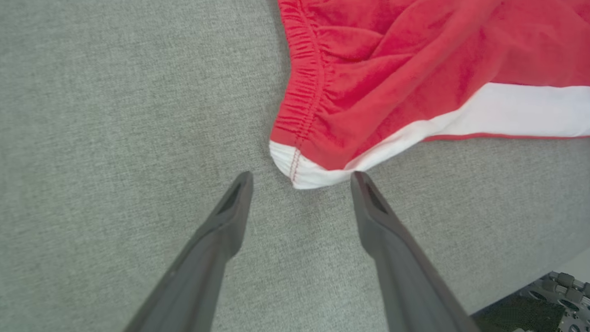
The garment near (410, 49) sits thirteen centimetres from the camera.
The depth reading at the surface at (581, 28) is fourteen centimetres.
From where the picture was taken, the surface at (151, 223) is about twelve centimetres away.
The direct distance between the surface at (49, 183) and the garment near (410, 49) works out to nineteen centimetres.
